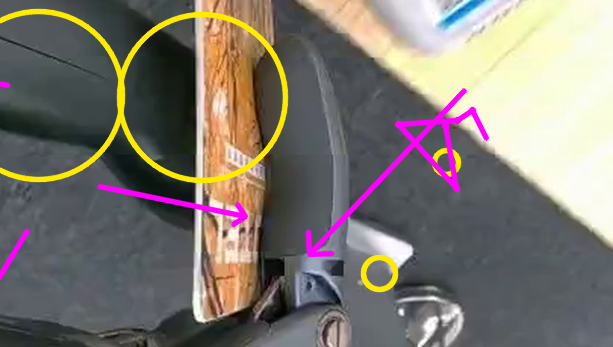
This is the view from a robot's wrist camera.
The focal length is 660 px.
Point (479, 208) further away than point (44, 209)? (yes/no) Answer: Yes
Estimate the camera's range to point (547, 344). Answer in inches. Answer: Roughly 76.5 inches
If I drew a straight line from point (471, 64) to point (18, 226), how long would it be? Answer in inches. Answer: Roughly 43.9 inches
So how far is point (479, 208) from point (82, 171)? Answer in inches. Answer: Roughly 33.2 inches
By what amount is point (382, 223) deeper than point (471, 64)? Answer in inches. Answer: Roughly 46.7 inches
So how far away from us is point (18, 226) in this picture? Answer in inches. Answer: Roughly 45.9 inches
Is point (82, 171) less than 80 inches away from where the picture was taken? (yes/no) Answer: Yes
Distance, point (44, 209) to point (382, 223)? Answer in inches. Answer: Roughly 27.0 inches
